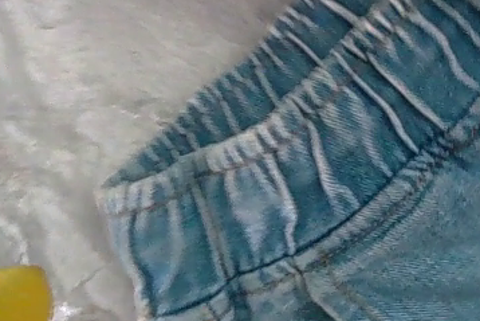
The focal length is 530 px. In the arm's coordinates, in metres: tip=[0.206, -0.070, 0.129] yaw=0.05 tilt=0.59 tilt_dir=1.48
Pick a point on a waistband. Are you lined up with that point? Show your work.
Waistband: pixel (294, 172)
Spot straight below the gripper: (256, 233)
Gap right in the image ≈ 0.012 m
Gap up in the image ≈ 0.020 m
Image right, in the arm's axes = (cos(yaw), sin(yaw)) = (cos(0.05), sin(0.05)) = (0.999, 0.050)
Image up, in the arm's axes = (-sin(yaw), cos(yaw)) = (-0.050, 0.999)
Move = gap right * image right + gap up * image up = 0.012 * (0.999, 0.050) + 0.020 * (-0.050, 0.999) = (0.011, 0.021) m
Goal = tip + move = (0.206, -0.070) + (0.011, 0.021) = (0.217, -0.049) m
Distance to move = sqrt(0.011^2 + 0.021^2) = 0.024 m
Lined up (within 0.02 m)? 0.024 >= 0.02, so no
